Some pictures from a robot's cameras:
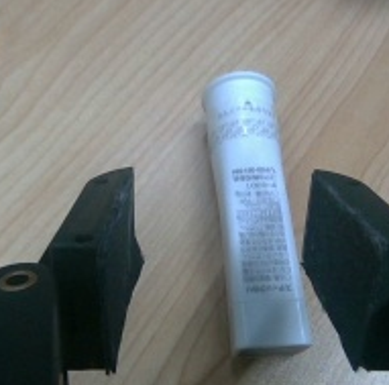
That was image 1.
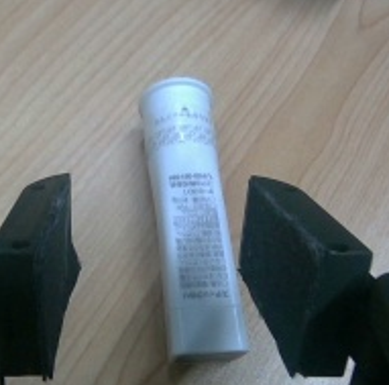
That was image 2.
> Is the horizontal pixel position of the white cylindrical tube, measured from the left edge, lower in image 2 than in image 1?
Yes
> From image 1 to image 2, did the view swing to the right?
Yes
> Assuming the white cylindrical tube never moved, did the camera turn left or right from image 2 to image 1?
Left
